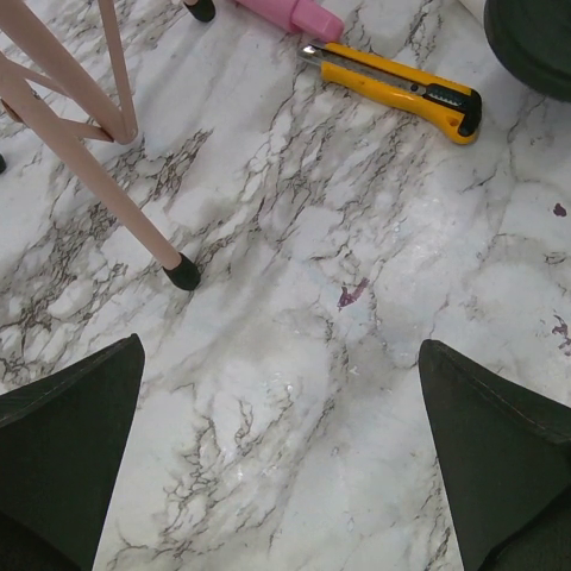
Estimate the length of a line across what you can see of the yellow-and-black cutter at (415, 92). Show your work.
Physical size ≈ 13.7 cm
Edges: (312, 43), (480, 123)
Apparent size = sqrt((480 - 312)^2 + (123 - 43)^2) = 186 px
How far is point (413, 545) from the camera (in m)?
0.275
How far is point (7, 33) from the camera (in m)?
0.246
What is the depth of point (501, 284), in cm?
30.0
